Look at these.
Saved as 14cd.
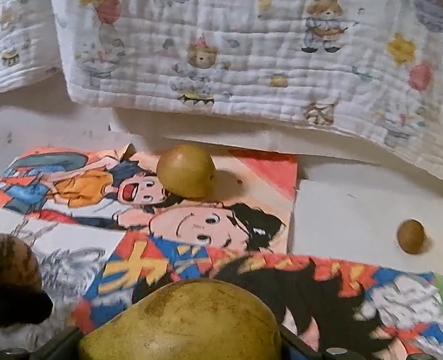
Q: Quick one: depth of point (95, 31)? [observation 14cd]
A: 35.3 cm
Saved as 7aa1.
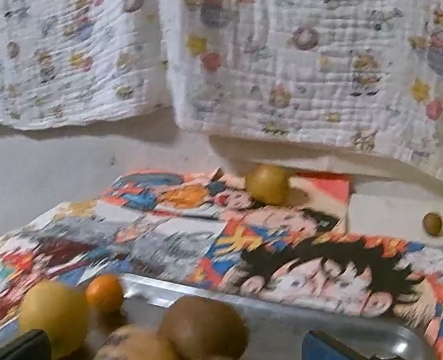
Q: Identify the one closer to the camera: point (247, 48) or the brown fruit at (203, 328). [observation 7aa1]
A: the brown fruit at (203, 328)
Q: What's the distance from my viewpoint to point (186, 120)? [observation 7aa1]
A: 54.1 cm
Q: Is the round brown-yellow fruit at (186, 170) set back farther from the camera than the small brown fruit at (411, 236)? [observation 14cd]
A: yes
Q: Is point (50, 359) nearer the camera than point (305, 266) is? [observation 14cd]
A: yes
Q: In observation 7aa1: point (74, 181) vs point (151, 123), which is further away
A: point (74, 181)
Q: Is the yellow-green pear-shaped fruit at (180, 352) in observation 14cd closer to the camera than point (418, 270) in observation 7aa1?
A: yes
